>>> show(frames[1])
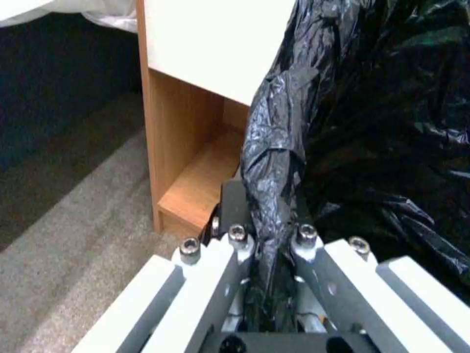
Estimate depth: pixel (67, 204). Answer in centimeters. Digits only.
55.1

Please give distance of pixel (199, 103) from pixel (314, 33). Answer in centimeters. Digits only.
44.0

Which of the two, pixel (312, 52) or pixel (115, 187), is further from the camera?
pixel (115, 187)

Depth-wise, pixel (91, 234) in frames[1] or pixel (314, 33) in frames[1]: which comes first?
pixel (314, 33) in frames[1]

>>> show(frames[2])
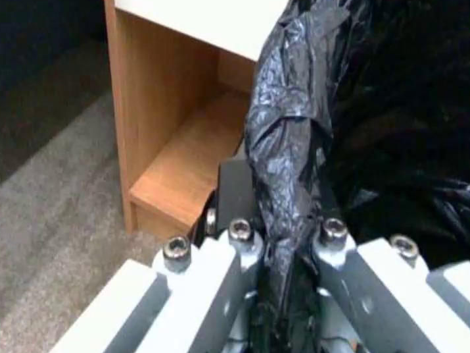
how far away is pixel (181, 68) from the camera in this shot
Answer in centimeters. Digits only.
52.6

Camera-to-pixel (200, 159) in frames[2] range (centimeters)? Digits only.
54.3

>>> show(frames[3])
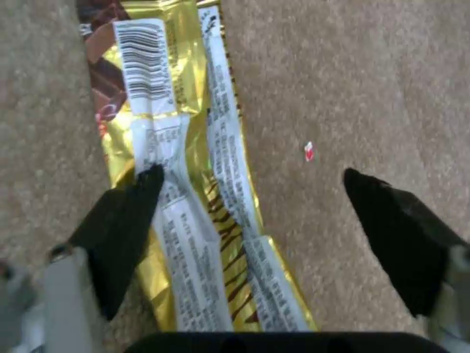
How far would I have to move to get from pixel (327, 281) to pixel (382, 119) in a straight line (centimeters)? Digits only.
11.8

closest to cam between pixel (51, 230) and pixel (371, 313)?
pixel (51, 230)

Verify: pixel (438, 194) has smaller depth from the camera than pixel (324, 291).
no

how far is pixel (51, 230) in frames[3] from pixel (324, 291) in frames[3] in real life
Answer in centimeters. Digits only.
16.0

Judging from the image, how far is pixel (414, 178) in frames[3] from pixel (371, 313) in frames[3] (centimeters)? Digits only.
10.1

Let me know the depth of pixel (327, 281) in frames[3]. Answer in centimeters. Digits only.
16.4

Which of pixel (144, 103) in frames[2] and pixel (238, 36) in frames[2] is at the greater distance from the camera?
pixel (144, 103) in frames[2]

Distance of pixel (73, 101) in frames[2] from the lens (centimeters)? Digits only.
71.3

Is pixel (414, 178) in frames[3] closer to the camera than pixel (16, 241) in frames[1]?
yes

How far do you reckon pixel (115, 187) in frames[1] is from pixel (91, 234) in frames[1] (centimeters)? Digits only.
11.4

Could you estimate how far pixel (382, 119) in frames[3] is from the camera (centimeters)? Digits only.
20.5

